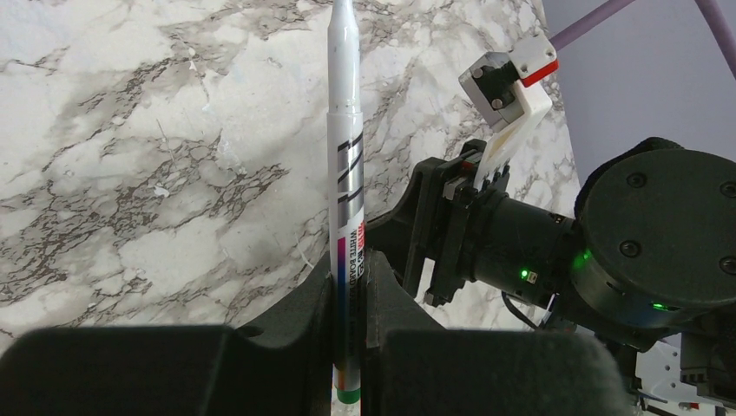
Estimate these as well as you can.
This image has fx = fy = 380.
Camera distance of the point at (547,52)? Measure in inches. Around 7.1 in
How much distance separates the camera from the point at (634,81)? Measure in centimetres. Around 60.2 cm
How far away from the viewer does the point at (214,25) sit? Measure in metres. Around 0.258 m
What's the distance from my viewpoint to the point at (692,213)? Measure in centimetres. Around 12.7 cm
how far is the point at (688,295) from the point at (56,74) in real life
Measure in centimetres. Around 30.2 cm
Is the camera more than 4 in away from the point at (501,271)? Yes
